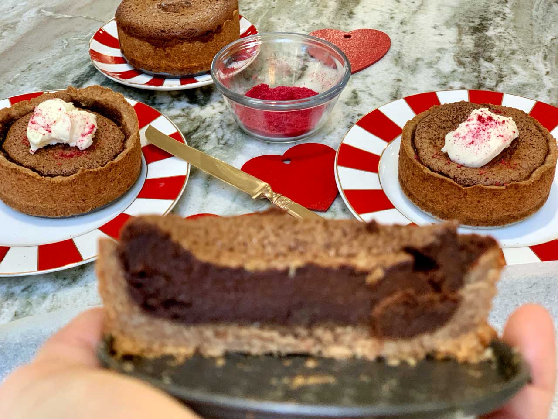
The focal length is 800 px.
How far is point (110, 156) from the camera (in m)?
0.554
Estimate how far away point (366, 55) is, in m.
0.733
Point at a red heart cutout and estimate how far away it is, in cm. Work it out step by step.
Position in the image: (299, 173)
Opposite edges: (245, 163), (335, 183)
Span in the image = sqrt((335 - 245)^2 + (183 - 163)^2) = 92 px
True span: about 6.8 cm
Distance = focal length * true span / span in the image = 800 * 6.8 / 92 = 59.1 cm
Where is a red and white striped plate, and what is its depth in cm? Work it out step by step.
Position in the image: (137, 77)
Opposite edges: (91, 59), (256, 32)
Span in the image = sqrt((256 - 91)^2 + (59 - 32)^2) = 167 px
True span: about 14.7 cm
Distance = focal length * true span / span in the image = 800 * 14.7 / 167 = 70.4 cm
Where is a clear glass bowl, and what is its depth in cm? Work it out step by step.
Position in the image: (280, 71)
Opposite edges: (213, 81), (346, 84)
Span in the image = sqrt((346 - 213)^2 + (84 - 81)^2) = 133 px
True span: about 11.2 cm
Distance = focal length * true span / span in the image = 800 * 11.2 / 133 = 67.4 cm
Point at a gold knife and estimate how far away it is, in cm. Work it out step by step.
Position in the image: (227, 173)
Opposite edges: (145, 132), (321, 217)
Span in the image = sqrt((321 - 145)^2 + (217 - 132)^2) = 195 px
True span: about 14.2 cm
Distance = focal length * true span / span in the image = 800 * 14.2 / 195 = 58.3 cm
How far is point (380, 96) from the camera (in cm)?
68.9
